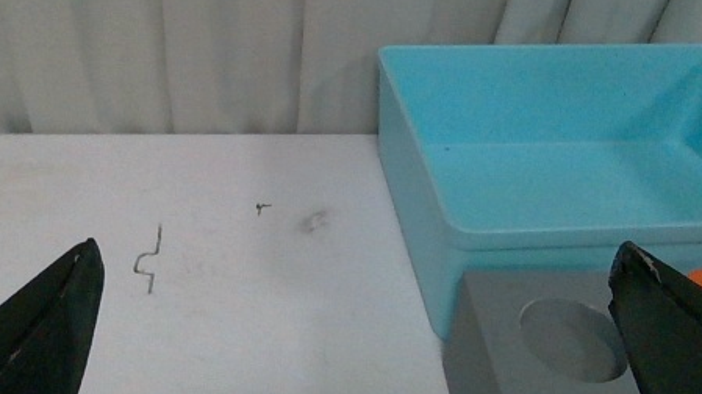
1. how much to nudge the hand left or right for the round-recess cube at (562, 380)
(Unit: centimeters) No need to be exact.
Right 12 cm
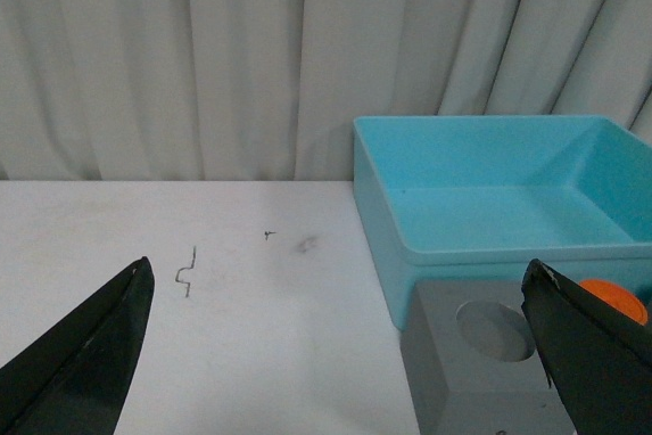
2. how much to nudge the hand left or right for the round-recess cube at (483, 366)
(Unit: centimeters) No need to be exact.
Right 11 cm
